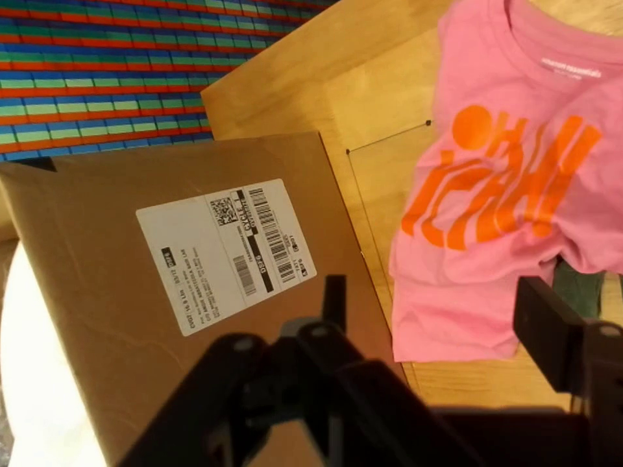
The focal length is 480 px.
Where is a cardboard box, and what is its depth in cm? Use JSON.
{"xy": [60, 203], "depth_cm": 31.7}
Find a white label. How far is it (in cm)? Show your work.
Position in the image: (224, 235)
Edges: (208, 194), (251, 305)
Size in the image = sqrt((251 - 208)**2 + (305 - 194)**2) = 119 px
Actual size ~ 10.0 cm
Depth = focal length * actual size / size in the image = 480 * 10.0 / 119 = 40.3 cm
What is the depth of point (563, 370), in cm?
13.2
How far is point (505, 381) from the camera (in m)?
0.46
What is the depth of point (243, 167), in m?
0.44
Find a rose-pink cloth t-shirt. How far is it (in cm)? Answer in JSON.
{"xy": [590, 163], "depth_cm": 30.9}
